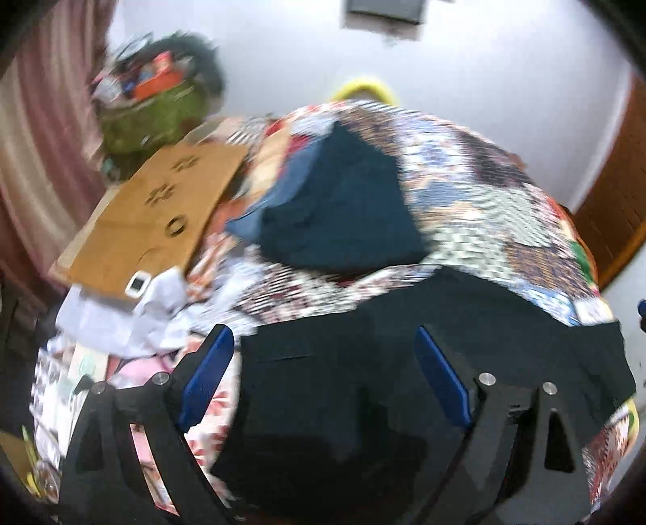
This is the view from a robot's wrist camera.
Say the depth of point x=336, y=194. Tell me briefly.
Somewhere near 404 mm.

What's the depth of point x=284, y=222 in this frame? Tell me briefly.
Depth: 350 mm.

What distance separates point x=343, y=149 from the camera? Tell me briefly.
Estimated at 442 mm.

